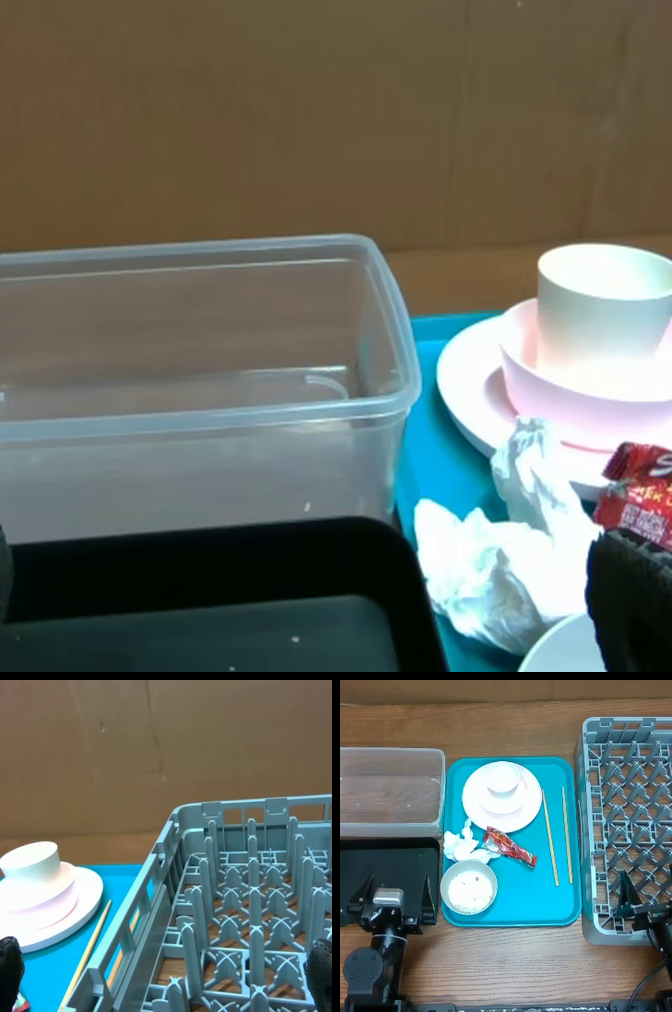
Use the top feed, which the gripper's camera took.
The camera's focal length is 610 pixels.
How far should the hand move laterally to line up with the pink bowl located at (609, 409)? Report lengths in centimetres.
Roughly 15.8 centimetres right for the pink bowl located at (609, 409).
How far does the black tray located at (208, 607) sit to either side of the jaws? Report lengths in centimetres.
Roughly 4.2 centimetres left.
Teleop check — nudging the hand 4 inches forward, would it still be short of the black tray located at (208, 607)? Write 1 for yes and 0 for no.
1
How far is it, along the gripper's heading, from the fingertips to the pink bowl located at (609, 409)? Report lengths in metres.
About 0.192 metres, forward only.
